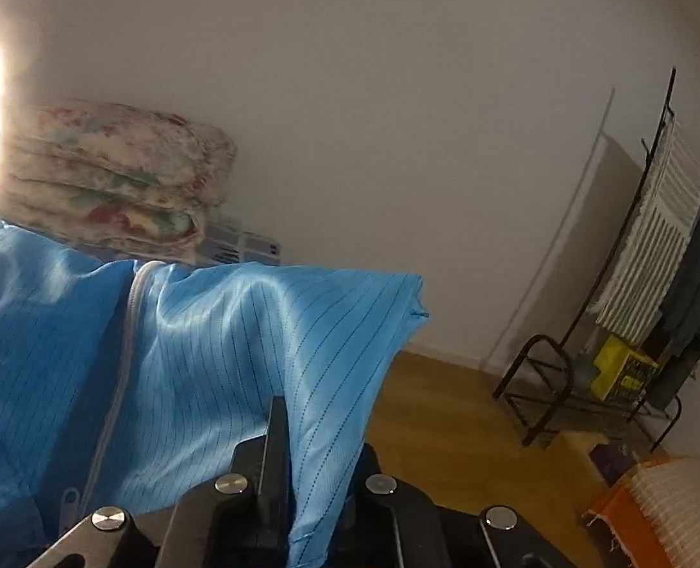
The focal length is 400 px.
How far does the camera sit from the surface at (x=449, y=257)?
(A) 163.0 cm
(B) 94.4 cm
A
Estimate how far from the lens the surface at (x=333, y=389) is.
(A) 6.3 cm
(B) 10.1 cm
B
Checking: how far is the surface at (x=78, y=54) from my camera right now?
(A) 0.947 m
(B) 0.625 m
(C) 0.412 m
A
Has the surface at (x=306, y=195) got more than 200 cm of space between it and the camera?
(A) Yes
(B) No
B
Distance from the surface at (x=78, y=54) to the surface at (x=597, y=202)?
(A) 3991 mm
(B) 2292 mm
B
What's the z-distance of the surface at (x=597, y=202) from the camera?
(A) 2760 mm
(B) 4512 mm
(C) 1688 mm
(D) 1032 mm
C
